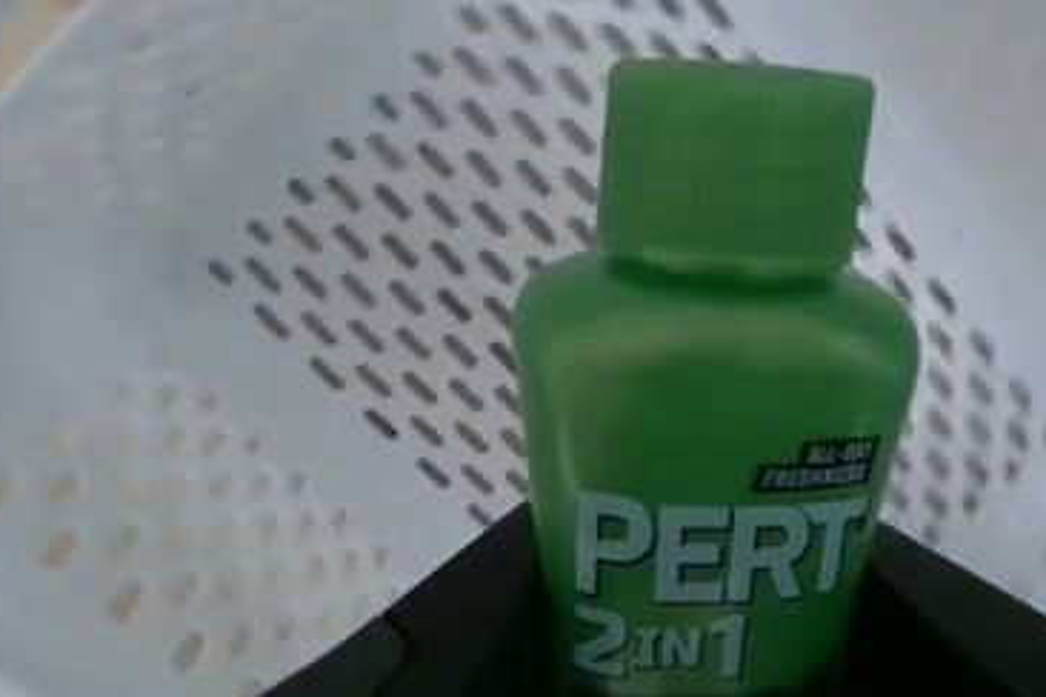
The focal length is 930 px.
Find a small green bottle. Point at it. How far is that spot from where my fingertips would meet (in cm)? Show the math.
Where the fingertips would meet: at (685, 540), depth ≈ 10.9 cm
Small green bottle: at (704, 447), depth ≈ 7.5 cm
Ahead = object depth - fingertip depth = 7.5 - 10.9 = -3.4 cm
Right of the fingertips ≈ -0.2 cm
Down from the fingertips ≈ -1.3 cm
Total distance = √(ahead² + right² + down²) = √((-3.4)² + (-0.2)² + (-1.3)²) = 3.6 cm
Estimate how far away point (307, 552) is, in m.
0.196
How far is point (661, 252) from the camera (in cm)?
7.7
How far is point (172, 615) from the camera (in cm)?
19.9
